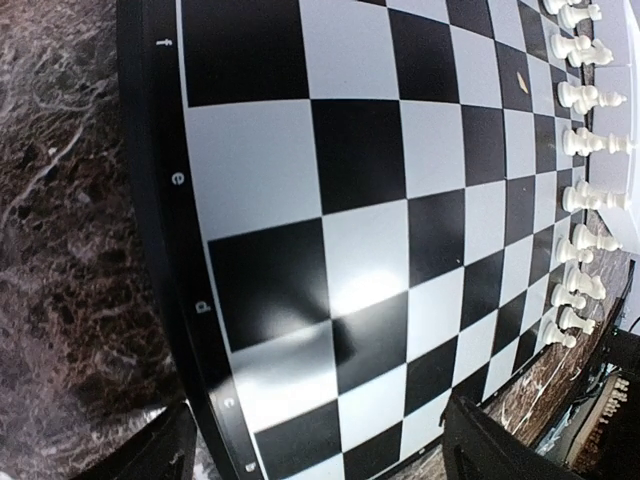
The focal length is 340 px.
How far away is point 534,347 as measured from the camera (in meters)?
0.193

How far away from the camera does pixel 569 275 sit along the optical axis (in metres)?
0.200

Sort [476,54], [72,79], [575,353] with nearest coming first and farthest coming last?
[72,79] → [476,54] → [575,353]

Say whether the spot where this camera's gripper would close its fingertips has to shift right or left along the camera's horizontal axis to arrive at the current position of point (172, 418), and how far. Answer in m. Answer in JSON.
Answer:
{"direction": "left", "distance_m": 0.041}

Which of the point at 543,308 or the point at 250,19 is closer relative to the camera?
the point at 250,19

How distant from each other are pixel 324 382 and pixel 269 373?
0.82 inches

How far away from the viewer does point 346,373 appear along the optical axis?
0.109 m

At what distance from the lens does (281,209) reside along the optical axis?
87 millimetres

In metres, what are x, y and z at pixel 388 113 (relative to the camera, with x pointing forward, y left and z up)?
(0.097, -0.023, 0.038)

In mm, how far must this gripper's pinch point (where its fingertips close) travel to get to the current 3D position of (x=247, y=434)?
24

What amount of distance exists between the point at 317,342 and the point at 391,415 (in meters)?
0.058

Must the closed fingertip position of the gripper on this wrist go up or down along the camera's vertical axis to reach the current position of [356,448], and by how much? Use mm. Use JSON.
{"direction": "down", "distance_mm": 30}

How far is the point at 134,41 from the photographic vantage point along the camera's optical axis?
6.2 cm

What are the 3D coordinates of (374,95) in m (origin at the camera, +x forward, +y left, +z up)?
(0.093, -0.018, 0.043)

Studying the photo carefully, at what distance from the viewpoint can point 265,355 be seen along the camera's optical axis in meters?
0.093

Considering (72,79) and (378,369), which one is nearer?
(72,79)

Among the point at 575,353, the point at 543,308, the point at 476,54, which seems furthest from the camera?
the point at 575,353

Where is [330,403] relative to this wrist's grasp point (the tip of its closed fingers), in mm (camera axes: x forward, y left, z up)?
(16, -4, -1)

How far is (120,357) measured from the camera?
89mm

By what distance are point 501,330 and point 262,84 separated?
0.532ft

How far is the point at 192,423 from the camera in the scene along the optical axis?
9.4 cm

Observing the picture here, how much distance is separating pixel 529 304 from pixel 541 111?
0.109 meters

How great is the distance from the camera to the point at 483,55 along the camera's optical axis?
115 mm

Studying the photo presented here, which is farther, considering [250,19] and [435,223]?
[435,223]

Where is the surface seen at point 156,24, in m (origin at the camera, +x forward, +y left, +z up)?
(0.063, 0.036, 0.050)

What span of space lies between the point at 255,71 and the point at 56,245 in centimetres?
6.9

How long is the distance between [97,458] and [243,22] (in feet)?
0.472
